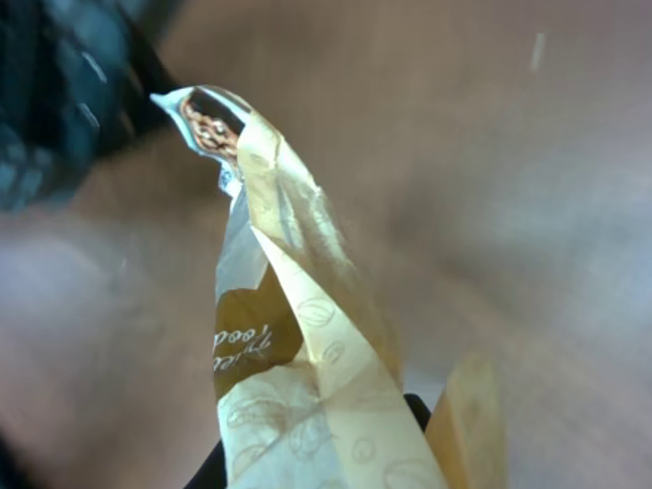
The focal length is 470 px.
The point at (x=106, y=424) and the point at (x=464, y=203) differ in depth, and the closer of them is the point at (x=464, y=203).
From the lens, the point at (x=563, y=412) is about 26.8 centimetres away.
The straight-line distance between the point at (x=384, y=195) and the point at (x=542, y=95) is 12.0 centimetres.
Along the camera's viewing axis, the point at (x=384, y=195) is 33.2 centimetres out.
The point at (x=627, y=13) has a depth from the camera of 27.6 centimetres.
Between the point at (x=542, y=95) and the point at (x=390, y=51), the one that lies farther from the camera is the point at (x=390, y=51).
